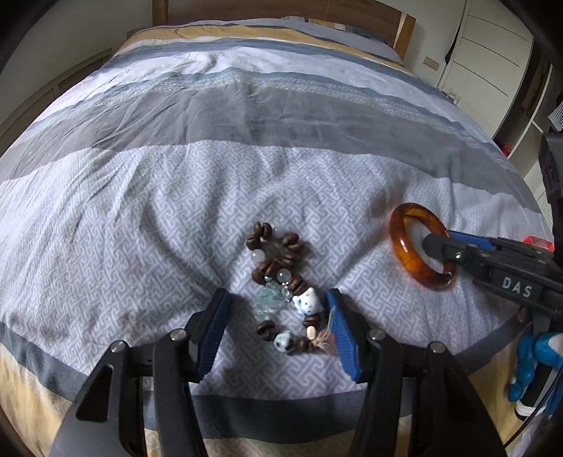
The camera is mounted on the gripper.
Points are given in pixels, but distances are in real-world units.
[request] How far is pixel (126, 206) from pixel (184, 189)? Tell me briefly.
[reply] About 1.7 inches, straight-line.
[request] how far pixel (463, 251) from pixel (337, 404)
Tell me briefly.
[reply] The distance is about 5.3 inches.
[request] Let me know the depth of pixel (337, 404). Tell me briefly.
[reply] Maybe 3.1 inches.
